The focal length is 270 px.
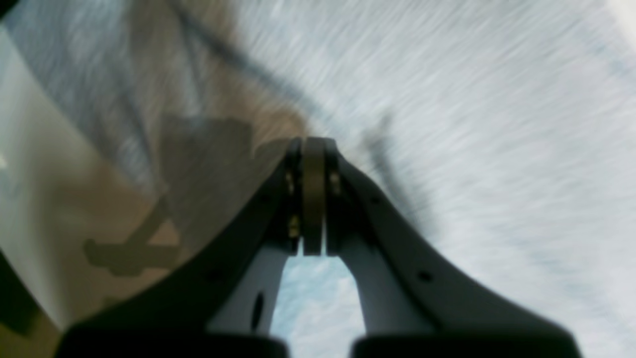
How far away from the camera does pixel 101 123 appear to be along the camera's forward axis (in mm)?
144

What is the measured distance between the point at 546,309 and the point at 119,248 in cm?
23.6

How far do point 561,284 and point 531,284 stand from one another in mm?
17

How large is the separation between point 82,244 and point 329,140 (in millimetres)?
151

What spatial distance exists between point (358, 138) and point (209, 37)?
93 millimetres

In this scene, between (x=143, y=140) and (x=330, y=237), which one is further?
(x=143, y=140)

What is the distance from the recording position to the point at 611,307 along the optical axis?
0.145 meters

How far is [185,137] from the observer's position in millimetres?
144

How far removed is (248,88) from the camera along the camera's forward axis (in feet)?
0.466

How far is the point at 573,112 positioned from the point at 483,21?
0.067 meters

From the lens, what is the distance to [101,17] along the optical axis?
14.0cm

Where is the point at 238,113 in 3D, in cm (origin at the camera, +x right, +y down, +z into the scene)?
(-4.3, -3.5, 14.3)

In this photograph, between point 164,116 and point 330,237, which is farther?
point 164,116

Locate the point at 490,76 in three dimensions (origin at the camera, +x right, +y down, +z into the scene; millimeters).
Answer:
(88, -53, 140)

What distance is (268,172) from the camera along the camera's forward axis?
14.4 cm

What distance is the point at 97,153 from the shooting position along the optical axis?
5.74 inches

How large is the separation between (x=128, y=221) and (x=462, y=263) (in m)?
0.182

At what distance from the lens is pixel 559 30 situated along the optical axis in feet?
0.453

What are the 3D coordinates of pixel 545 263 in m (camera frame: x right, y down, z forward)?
(0.121, 0.045, 0.145)

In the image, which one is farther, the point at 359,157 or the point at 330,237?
the point at 359,157

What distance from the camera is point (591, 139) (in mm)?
141
